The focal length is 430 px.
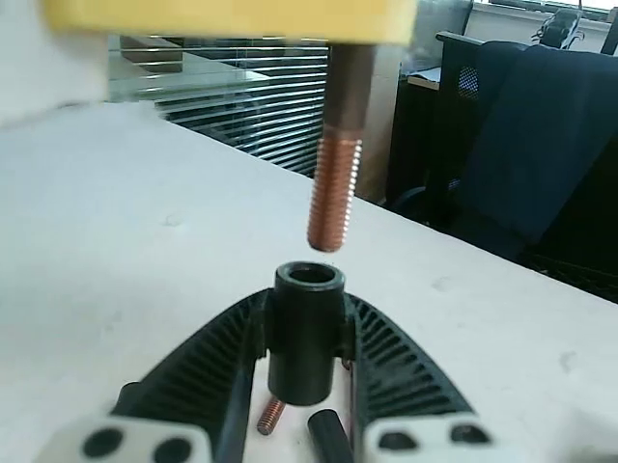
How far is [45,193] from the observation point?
42.1cm

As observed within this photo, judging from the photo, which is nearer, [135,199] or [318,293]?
[318,293]

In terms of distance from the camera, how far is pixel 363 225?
18.74 inches

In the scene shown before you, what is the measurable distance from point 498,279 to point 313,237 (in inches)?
14.49

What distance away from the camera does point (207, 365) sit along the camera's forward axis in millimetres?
96

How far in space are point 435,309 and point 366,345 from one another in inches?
11.02

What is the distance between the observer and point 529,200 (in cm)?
48.1

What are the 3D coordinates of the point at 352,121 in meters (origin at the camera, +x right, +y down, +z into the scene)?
(0.007, -0.023, 0.091)

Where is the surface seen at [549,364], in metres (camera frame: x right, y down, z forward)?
(0.177, 0.101, 0.332)

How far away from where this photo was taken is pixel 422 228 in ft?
1.622

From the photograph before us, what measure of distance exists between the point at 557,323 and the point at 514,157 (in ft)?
0.615

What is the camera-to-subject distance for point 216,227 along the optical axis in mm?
419

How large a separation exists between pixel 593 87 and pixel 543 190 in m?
0.110

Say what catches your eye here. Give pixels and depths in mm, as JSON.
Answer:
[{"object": "loose bolt", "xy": [270, 414], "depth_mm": 247}, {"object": "loose black sleeve", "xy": [328, 423], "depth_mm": 237}]

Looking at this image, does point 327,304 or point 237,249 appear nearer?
point 327,304

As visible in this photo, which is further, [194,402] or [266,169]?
[266,169]

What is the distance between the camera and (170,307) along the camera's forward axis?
311 millimetres

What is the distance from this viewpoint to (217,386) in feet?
0.294
